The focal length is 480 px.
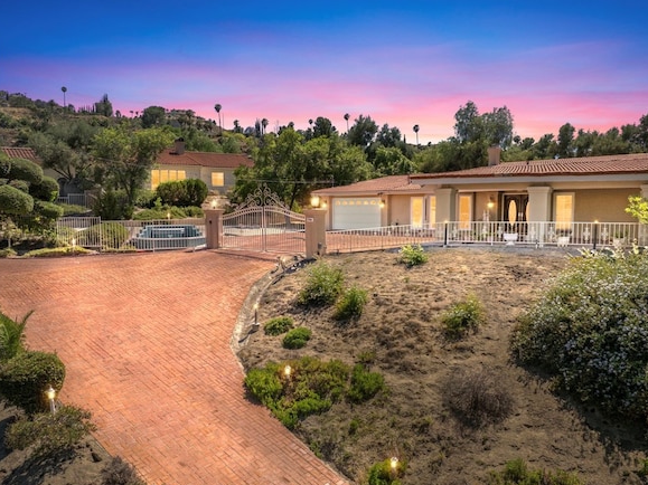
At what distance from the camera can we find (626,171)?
18754 mm

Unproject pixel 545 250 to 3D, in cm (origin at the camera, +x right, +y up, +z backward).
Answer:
(722, -28, -1591)

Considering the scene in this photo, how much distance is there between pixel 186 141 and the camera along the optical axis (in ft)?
254

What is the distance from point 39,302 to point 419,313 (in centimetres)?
1112

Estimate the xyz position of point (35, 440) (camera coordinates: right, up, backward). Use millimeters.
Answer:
(-4830, -3323, -7904)

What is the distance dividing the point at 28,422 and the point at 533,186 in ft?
66.3

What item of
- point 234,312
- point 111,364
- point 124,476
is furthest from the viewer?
point 234,312

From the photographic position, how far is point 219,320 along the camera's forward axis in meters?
13.4

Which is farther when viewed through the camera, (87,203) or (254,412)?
(87,203)

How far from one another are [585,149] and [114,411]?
48.9 metres

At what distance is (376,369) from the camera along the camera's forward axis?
10084mm

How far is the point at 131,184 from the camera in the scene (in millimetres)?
34890

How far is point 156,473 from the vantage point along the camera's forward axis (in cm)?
768

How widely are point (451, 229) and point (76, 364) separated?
1595cm

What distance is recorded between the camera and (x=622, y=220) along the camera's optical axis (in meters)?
20.7

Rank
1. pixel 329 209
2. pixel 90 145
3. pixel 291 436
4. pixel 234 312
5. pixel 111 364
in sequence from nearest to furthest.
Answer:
pixel 291 436 < pixel 111 364 < pixel 234 312 < pixel 329 209 < pixel 90 145

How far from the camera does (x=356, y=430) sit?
8630 mm

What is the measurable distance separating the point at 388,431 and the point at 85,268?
13.4 metres

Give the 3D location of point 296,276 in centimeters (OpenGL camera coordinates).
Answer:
(-92, -112, -1580)

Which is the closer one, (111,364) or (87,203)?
(111,364)

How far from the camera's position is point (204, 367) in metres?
11.0

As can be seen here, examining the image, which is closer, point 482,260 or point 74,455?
point 74,455

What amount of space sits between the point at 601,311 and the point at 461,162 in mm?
34022
